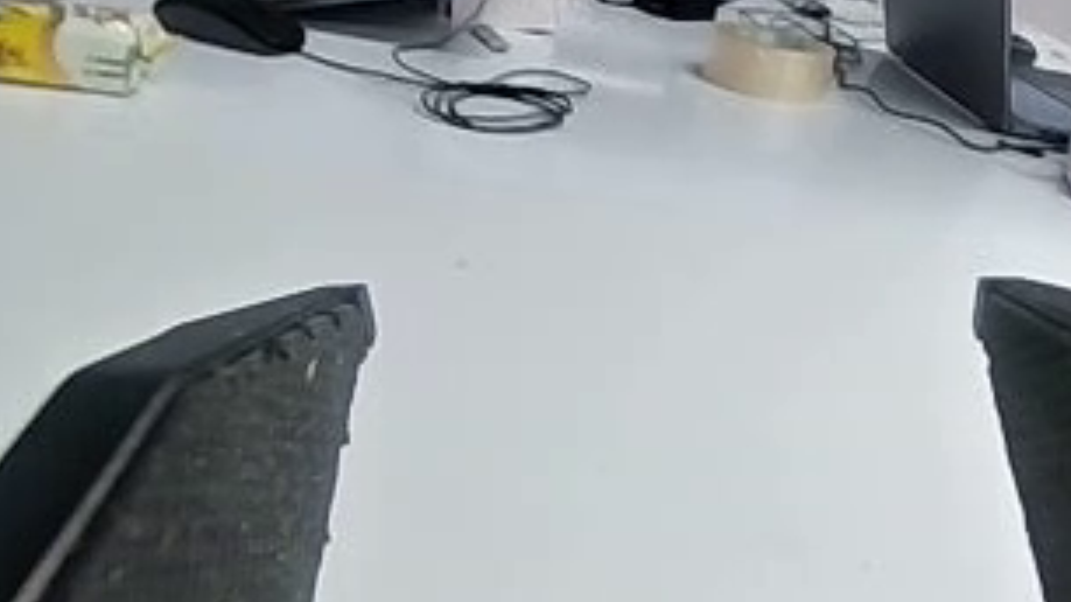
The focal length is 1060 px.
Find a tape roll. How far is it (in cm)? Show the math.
Location: (771, 61)
Edge pixels: (716, 40), (833, 75)
Apparent span = √((833 − 716)² + (75 − 40)²) = 122 px
True span ≈ 10.6 cm
Distance = focal length × true span / apparent span = 1060 × 10.6 / 122 = 92.1 cm
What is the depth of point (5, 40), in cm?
56.8
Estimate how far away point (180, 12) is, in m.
0.731
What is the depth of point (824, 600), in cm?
31.7
